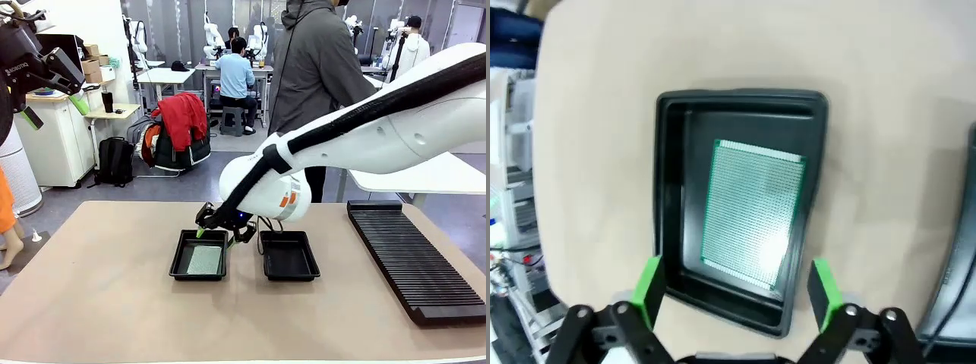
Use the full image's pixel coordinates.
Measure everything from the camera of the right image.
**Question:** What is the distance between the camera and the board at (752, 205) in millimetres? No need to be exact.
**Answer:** The board at (752, 205) sits about 225 millimeters away.

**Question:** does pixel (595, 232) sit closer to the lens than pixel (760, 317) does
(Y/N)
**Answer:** N

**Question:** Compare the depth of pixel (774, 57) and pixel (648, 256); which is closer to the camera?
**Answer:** pixel (774, 57)

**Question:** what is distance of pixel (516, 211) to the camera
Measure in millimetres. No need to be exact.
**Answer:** I'd estimate 1519 millimeters.

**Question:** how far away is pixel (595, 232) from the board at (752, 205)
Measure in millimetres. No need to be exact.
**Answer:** Just about 246 millimeters.

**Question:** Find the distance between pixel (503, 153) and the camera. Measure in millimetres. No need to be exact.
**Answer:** That's 935 millimeters.

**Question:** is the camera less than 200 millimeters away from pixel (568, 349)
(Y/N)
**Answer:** Y

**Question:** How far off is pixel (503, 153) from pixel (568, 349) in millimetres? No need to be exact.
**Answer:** roughly 1349 millimeters

